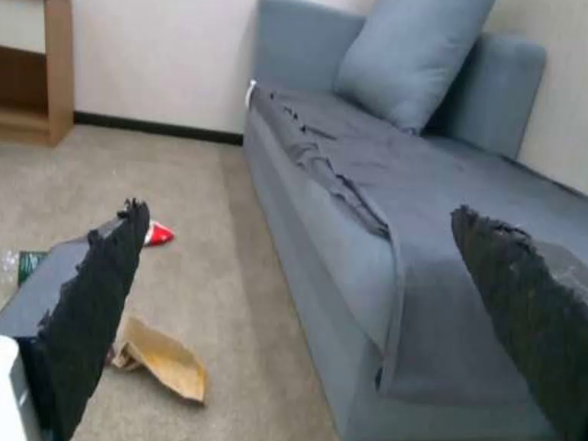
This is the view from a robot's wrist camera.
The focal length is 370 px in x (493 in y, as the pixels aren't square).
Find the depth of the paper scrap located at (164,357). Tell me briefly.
0.67 meters.
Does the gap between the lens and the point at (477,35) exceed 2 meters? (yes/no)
No
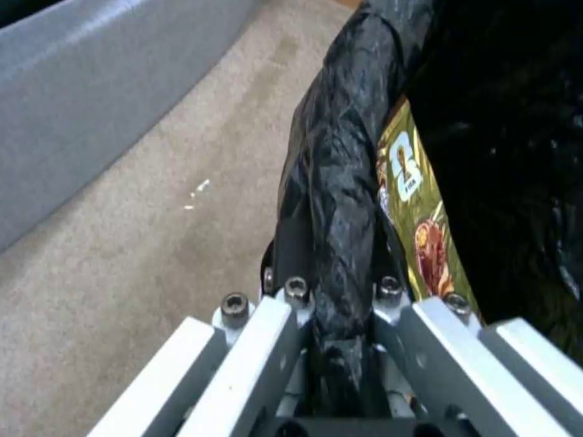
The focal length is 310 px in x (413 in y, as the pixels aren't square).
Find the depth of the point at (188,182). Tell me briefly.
0.51 meters.
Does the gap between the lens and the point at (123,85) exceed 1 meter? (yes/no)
No
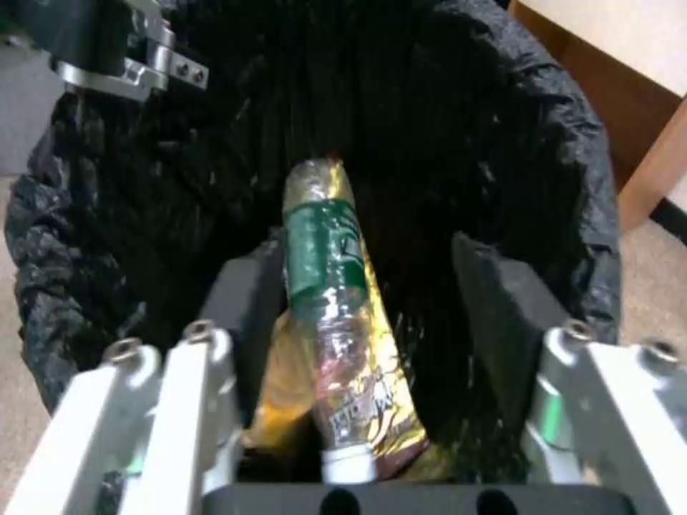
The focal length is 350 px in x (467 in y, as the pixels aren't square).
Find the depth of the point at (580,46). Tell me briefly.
0.81 meters.
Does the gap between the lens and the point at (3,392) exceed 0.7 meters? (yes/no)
No
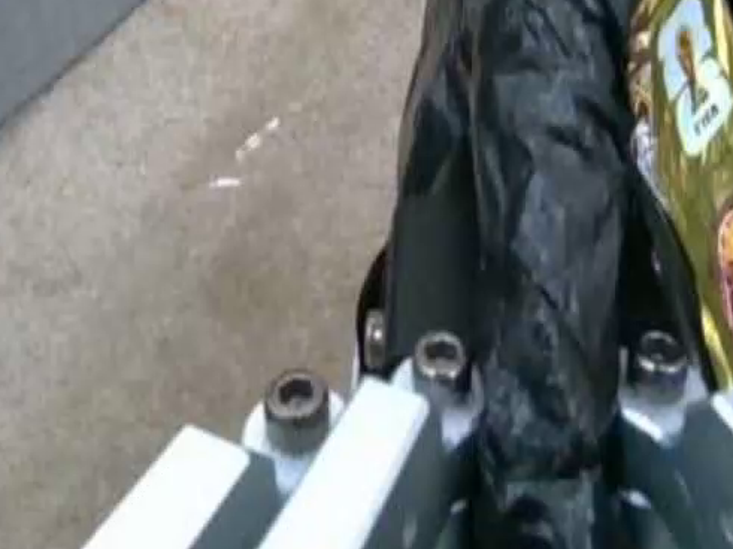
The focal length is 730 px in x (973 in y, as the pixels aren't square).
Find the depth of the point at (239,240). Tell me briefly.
0.49 meters.
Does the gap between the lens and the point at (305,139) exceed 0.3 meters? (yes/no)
Yes
